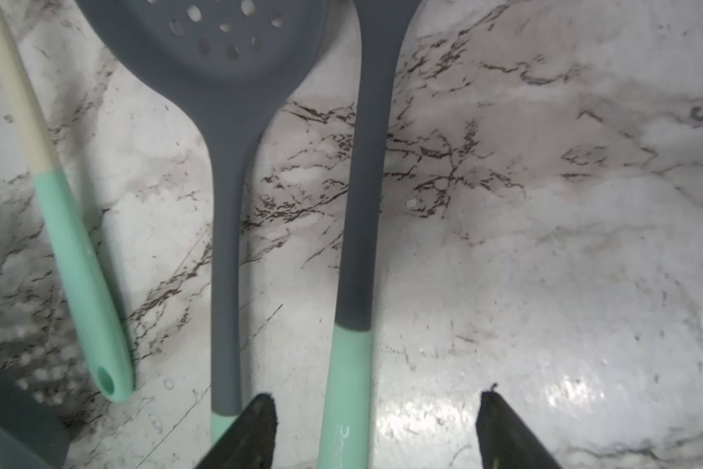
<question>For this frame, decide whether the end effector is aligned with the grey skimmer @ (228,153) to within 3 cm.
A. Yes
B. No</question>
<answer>B.</answer>
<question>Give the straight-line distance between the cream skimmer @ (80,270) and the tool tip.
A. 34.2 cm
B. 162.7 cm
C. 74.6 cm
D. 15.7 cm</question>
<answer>D.</answer>
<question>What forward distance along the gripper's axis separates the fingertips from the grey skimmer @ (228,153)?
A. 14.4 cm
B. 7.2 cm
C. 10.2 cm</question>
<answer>B.</answer>
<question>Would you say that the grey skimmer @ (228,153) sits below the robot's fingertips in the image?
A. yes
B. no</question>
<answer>B.</answer>
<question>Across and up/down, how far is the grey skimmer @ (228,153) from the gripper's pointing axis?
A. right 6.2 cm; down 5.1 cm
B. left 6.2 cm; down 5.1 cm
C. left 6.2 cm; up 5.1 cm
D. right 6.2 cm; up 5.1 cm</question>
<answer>C.</answer>
